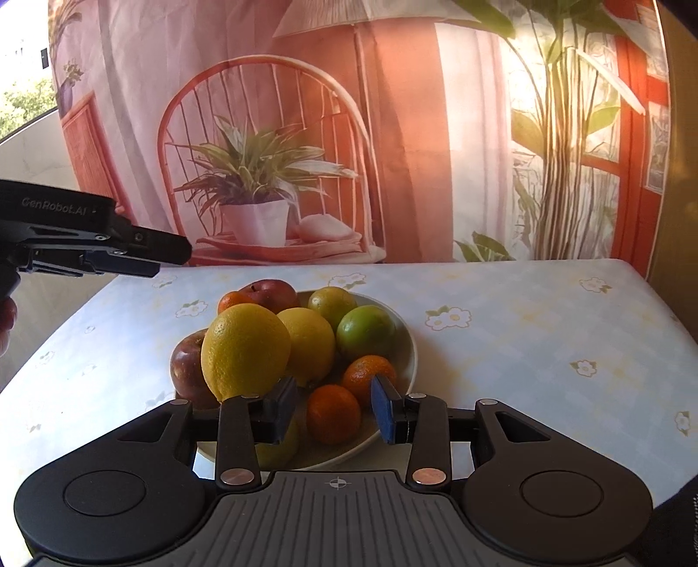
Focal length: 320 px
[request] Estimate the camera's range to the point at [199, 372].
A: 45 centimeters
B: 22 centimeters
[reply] B
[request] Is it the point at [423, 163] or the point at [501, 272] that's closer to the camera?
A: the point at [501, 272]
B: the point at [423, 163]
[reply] A
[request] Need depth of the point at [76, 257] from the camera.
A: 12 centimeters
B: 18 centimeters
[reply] B
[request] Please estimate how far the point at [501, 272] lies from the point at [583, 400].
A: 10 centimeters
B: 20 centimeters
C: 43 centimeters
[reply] B
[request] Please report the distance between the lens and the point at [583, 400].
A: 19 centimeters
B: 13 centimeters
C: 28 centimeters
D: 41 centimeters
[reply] A
